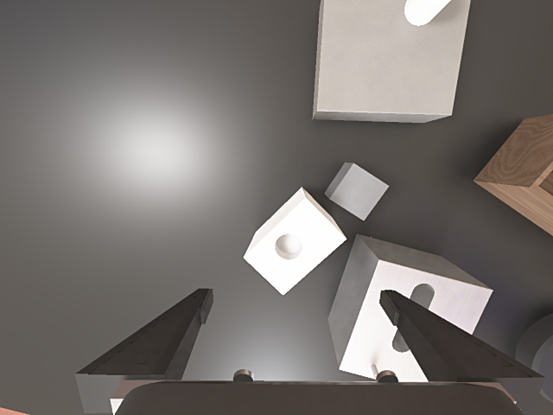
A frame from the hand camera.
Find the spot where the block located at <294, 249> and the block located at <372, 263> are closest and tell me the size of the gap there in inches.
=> 1.1
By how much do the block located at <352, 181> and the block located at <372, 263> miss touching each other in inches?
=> 0.8
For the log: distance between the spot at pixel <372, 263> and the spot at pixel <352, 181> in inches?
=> 2.5
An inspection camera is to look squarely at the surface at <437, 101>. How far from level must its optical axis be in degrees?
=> 90
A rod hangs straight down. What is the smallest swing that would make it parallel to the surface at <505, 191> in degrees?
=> 0
